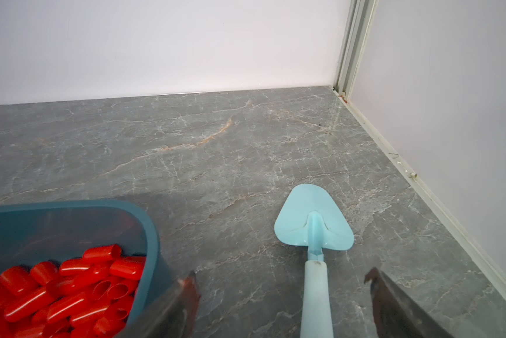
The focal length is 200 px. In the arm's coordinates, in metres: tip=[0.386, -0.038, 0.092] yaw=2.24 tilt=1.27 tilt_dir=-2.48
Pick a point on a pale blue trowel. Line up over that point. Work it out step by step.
Pale blue trowel: pixel (311, 223)
Spot straight below the gripper: (280, 323)
Gap right in the image ≈ 0.025 m
Gap up in the image ≈ 0.064 m
Image right, in the arm's axes = (cos(yaw), sin(yaw)) = (cos(2.24), sin(2.24)) = (-0.620, 0.784)
Image up, in the arm's axes = (-sin(yaw), cos(yaw)) = (-0.784, -0.620)
Move = gap right · image right + gap up · image up = 0.025 · (-0.620, 0.784) + 0.064 · (-0.784, -0.620) = (-0.066, -0.020) m
New position = tip + move = (0.386, -0.038) + (-0.066, -0.020) = (0.320, -0.058) m
Length of the move = √((-0.066)² + (-0.020)²) = 0.069 m
Lined up to begin with (within 0.02 m)? 0.069 ≥ 0.02, so no
